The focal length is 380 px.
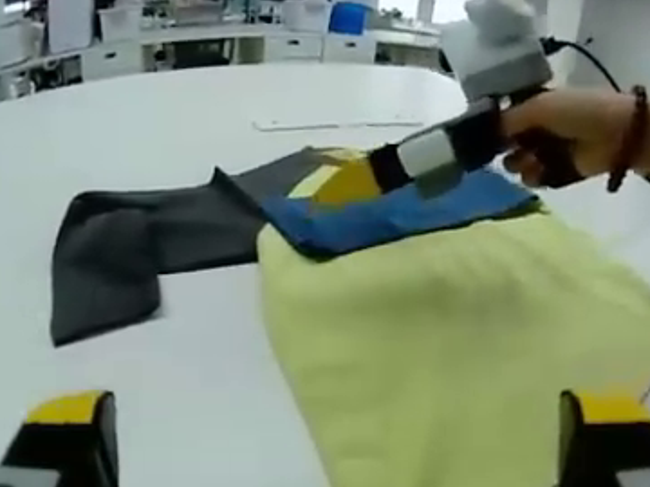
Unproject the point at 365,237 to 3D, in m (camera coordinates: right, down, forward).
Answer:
(0.035, -0.006, 0.332)

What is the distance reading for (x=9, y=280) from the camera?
0.247 metres

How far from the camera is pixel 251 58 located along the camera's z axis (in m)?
2.488

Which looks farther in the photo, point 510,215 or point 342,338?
point 510,215

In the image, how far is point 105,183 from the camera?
1.288 ft

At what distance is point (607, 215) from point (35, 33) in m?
2.805

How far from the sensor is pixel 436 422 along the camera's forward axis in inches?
7.54

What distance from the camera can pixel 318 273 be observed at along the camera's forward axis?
0.291m

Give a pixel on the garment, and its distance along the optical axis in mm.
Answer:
[443, 336], 246 mm

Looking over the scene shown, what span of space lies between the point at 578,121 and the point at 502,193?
236 mm

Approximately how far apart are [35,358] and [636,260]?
0.588 m

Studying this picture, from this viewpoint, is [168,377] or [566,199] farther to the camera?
[566,199]

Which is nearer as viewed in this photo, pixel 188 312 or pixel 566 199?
pixel 188 312

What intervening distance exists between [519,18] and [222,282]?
10.95 inches

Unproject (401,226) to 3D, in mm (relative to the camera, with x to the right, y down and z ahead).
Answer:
(71, -16, 348)

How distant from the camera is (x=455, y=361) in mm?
229

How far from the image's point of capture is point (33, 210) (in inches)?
13.22

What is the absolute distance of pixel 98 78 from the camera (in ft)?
6.094

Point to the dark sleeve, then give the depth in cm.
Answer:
(127, 246), 27.5 cm
